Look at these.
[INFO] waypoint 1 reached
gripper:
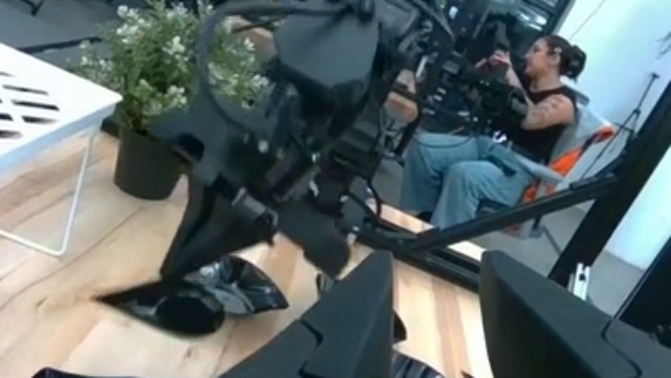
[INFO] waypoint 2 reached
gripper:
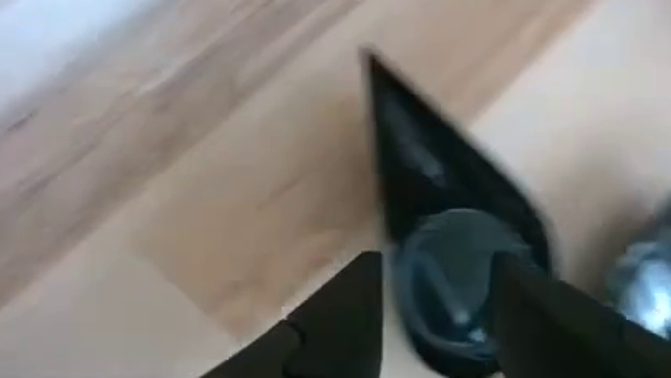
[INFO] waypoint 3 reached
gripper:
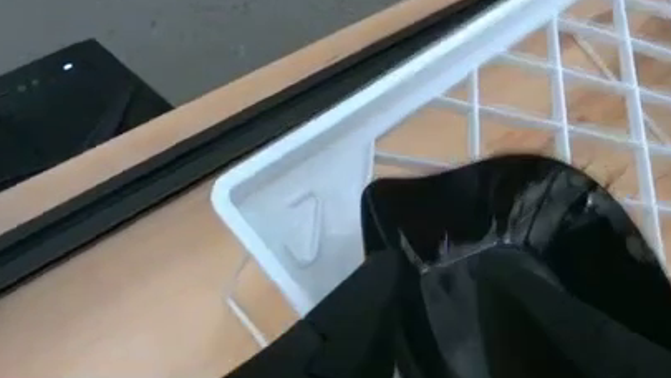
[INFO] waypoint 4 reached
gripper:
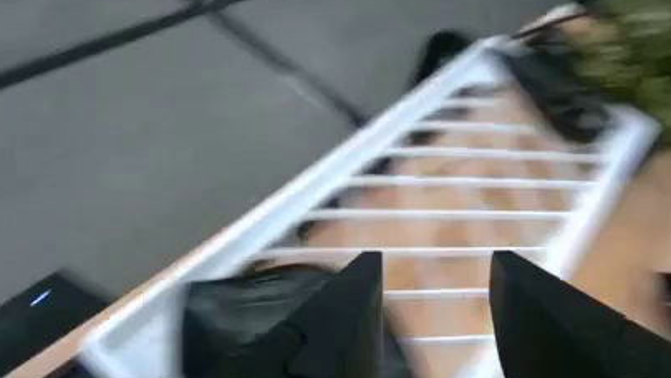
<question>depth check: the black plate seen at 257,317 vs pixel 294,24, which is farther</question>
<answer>pixel 294,24</answer>
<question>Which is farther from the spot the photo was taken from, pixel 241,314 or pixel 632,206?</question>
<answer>pixel 632,206</answer>
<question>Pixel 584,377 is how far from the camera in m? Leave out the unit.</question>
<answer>0.064</answer>
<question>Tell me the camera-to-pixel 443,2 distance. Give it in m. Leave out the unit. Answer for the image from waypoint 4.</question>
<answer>2.534</answer>
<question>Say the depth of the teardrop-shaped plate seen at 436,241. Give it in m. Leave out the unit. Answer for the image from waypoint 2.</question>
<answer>0.136</answer>
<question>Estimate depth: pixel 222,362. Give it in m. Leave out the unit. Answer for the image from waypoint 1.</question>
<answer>0.465</answer>
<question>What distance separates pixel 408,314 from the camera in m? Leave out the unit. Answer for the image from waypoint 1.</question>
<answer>0.652</answer>
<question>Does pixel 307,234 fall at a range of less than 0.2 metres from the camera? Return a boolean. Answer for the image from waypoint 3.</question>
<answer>true</answer>
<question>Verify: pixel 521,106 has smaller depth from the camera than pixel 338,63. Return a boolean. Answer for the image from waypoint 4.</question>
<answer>true</answer>
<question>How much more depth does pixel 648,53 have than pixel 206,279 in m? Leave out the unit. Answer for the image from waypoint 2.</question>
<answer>0.028</answer>
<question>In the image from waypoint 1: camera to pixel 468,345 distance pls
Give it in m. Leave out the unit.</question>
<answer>0.643</answer>
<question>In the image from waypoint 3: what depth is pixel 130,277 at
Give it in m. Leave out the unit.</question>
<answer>0.290</answer>
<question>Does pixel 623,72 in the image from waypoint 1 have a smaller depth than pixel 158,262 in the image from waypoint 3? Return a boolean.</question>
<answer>false</answer>
